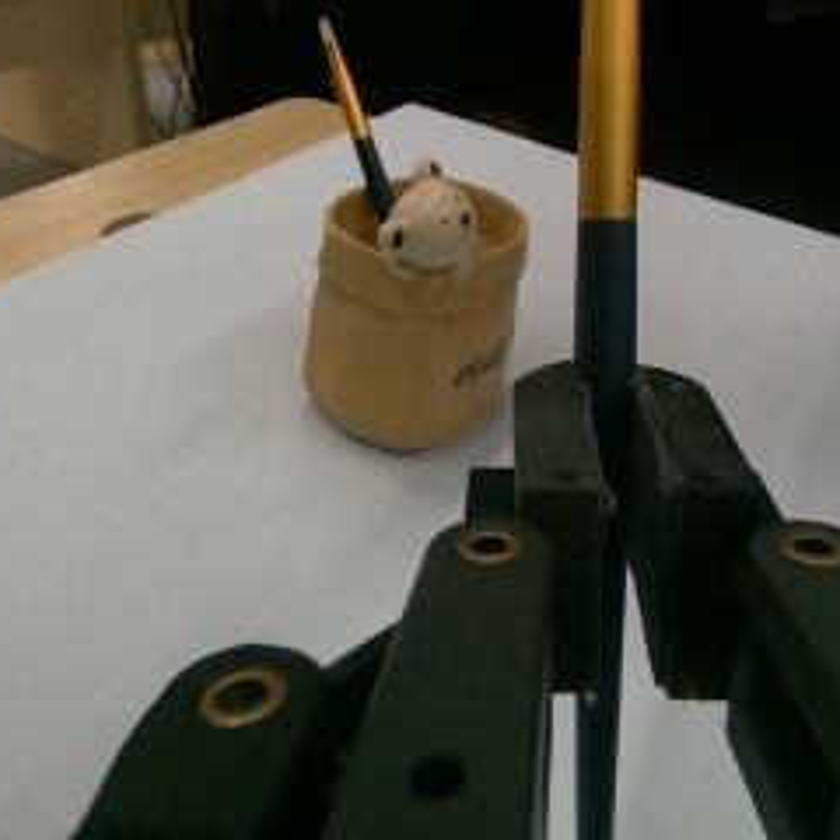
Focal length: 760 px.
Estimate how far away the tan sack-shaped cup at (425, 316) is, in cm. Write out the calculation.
True span: about 7.2 cm
Edge pixels: (316, 300), (514, 329)
Apparent span = sqrt((514 - 316)^2 + (329 - 300)^2) = 200 px
Distance = focal length * true span / apparent span = 760 * 7.2 / 200 = 27.4 cm
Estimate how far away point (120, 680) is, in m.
0.20
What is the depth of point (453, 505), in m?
0.27
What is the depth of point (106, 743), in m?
0.19
